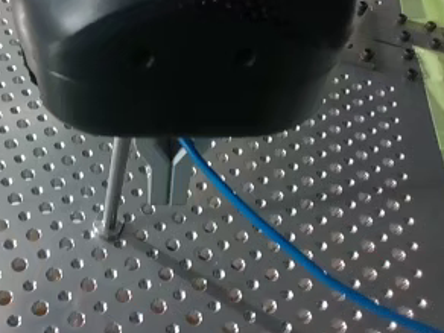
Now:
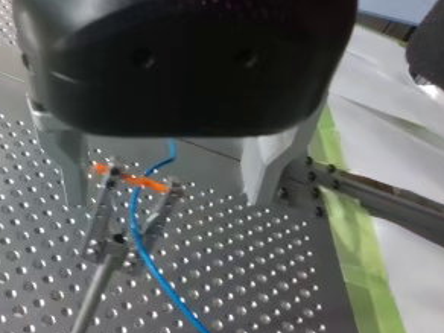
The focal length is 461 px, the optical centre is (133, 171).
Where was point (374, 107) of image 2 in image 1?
out of view
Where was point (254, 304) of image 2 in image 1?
[324, 175]
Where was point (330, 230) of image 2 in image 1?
[425, 94]
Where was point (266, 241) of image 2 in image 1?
[344, 108]
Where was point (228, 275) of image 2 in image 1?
[295, 146]
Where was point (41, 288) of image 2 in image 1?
[83, 161]
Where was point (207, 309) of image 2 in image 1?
[267, 180]
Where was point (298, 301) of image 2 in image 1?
[379, 171]
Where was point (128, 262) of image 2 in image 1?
hidden
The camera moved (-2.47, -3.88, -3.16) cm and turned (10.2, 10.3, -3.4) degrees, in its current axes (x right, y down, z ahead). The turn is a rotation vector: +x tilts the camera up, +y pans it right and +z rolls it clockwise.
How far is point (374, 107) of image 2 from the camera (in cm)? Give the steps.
Match in image 1: out of view, so can't triangulate
Depth by eye ≈ 74.4 cm
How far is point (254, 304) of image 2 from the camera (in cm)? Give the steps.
Match in image 1: (324, 175)
Lens distortion: small
With the camera's turn undone = (324, 175) rotated by (-10.2, -10.3, 3.4) degrees = (232, 264)
Shift in y = 264 - 304 = -40 px
Pixels from centre = 264 - 171 = 93 px
Depth = (focal length × move down - pixels from centre × move ahead) / shift = (461 × (-3.88) - 93 × (-3.16)) / (-40) = (-1788.68 - (-293.88)) / (-40) = -1494.8 / (-40) = 37.4 cm
